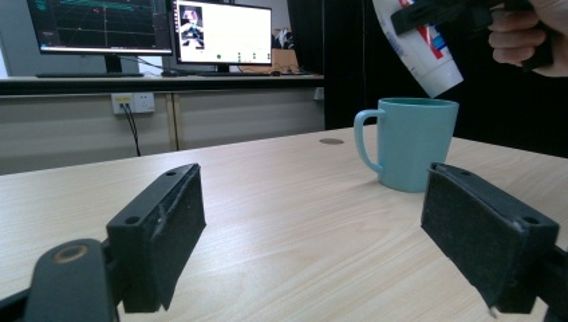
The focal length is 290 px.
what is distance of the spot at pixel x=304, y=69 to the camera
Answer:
It's about 196.7 centimetres away.
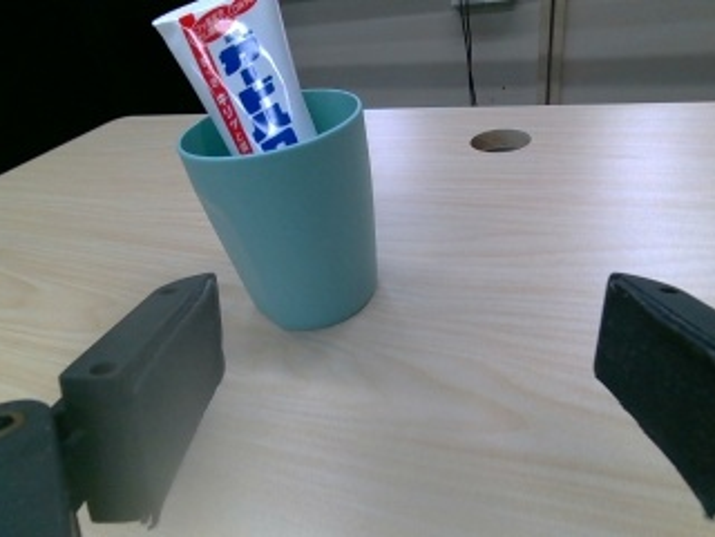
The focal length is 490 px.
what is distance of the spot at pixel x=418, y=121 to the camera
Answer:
It's about 47.5 centimetres away.
